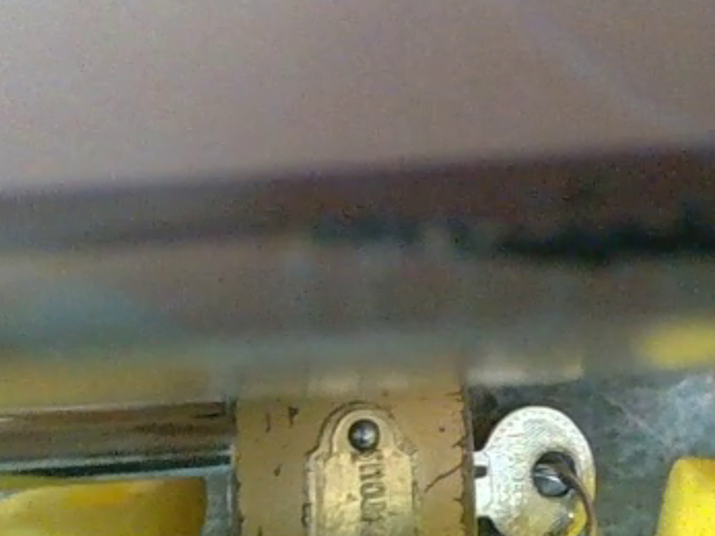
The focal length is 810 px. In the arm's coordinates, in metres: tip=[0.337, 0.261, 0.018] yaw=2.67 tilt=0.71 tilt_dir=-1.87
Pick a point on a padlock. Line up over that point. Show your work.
Padlock: pixel (359, 528)
Spot straight below the gripper: (442, 492)
Offset right in the image ≈ -0.006 m
Offset up in the image ≈ -0.002 m
Image right, in the arm's axes = (cos(yaw), sin(yaw)) = (cos(2.67), sin(2.67)) = (-0.891, 0.454)
Image up, in the arm's axes = (-sin(yaw), cos(yaw)) = (-0.454, -0.891)
Move = offset right * image right + offset up * image up = -0.006 * (-0.891, 0.454) + (-0.002) * (-0.454, -0.891) = (0.006, -0.001) m
Goal = tip + move = (0.337, 0.261) + (0.006, -0.001) = (0.343, 0.260) m
Distance to move = sqrt(0.006^2 + (-0.001)^2) = 0.006 m
Lined up to begin with (within 0.02 m)? 0.006 < 0.02, so yes
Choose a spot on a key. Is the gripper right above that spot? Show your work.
Key: pixel (532, 481)
Spot straight below the gripper: (442, 492)
Offset right in the image ≈ 0.010 m
Offset up in the image ≈ 0.002 m
Image right, in the arm's axes = (cos(yaw), sin(yaw)) = (cos(2.67), sin(2.67)) = (-0.891, 0.454)
Image up, in the arm's axes = (-sin(yaw), cos(yaw)) = (-0.454, -0.891)
Move = offset right * image right + offset up * image up = 0.010 * (-0.891, 0.454) + 0.002 * (-0.454, -0.891) = (-0.010, 0.003) m
Goal = tip + move = (0.337, 0.261) + (-0.010, 0.003) = (0.327, 0.264) m
Distance to move = sqrt((-0.010)^2 + 0.003^2) = 0.010 m
Lined up (within 0.02 m)? 0.010 < 0.02, so yes
